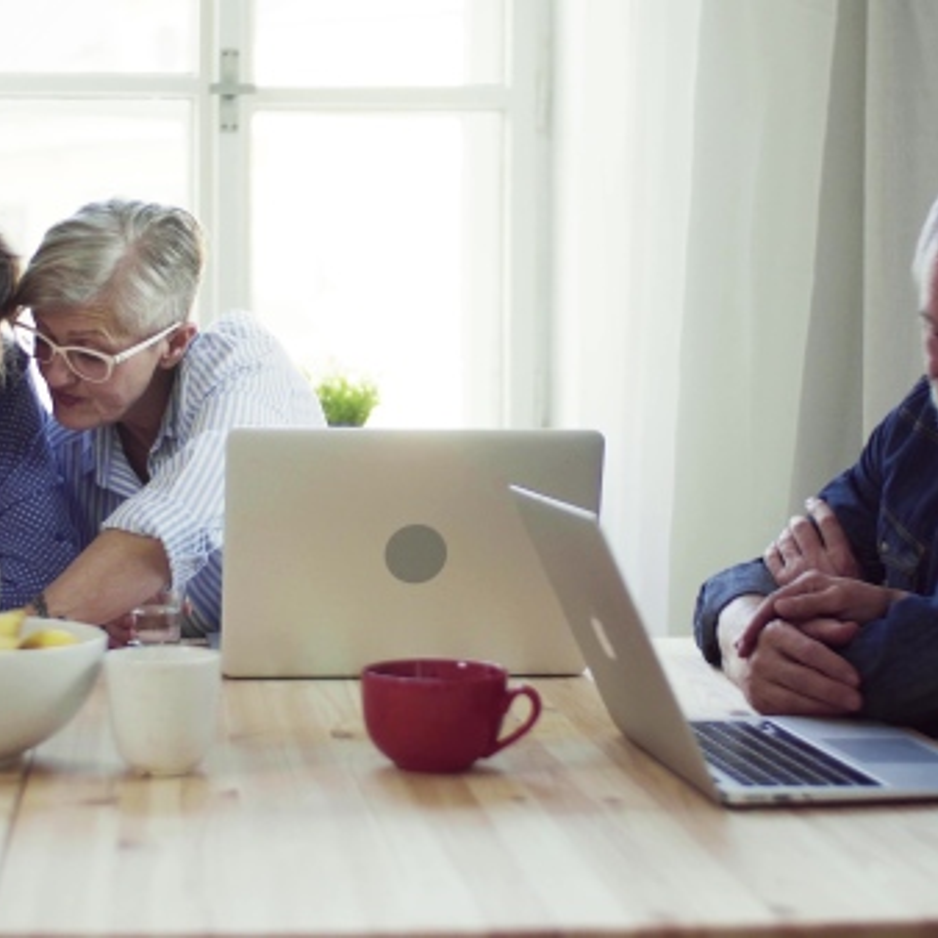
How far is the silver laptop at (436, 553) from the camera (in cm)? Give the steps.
Opposite edges: (225, 510), (599, 510)
Real span ≈ 34.5 cm
Span in pixels = 599 - 225 = 374 px
Focal length ≈ 1700 px
Depth = focal length × real span / span in pixels = 1700 × 34.5 / 374 = 156.8 cm
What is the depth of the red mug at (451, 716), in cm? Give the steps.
Opposite edges: (362, 713), (541, 713)
Real span ≈ 13.0 cm
Span in pixels = 541 - 362 = 179 px
Depth = focal length × real span / span in pixels = 1700 × 13.0 / 179 = 123.5 cm
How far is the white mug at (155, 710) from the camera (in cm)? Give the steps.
Opposite edges: (162, 645), (162, 776)
Real span ≈ 9.3 cm
Span in pixels = 776 - 645 = 131 px
Depth = focal length × real span / span in pixels = 1700 × 9.3 / 131 = 120.7 cm
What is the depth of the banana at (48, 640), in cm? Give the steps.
Opposite edges: (19, 646), (77, 639)
Real span ≈ 4.4 cm
Span in pixels = √((77 - 19)² + (646 - 639)²) = 58 px
Depth = focal length × real span / span in pixels = 1700 × 4.4 / 58 = 129.0 cm
